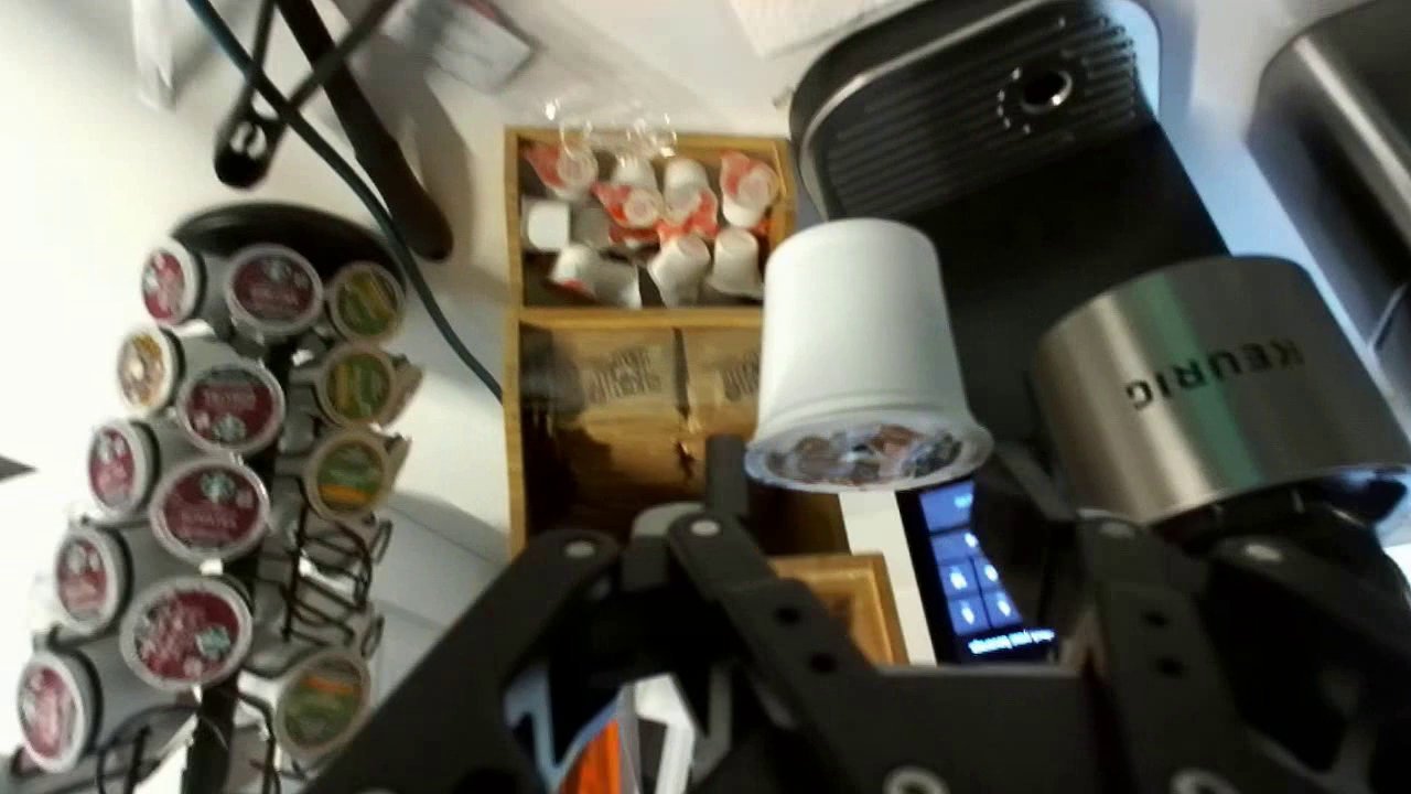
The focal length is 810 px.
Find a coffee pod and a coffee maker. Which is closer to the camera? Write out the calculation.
Coffee pod: pixel (865, 320), depth ≈ 16.0 cm
Coffee maker: pixel (1213, 381), depth ≈ 28.7 cm
Depths: 16.0 < 28.7
Closer to the camera: coffee pod
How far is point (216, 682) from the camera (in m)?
0.42
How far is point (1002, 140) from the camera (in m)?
0.47
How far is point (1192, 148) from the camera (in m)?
0.54
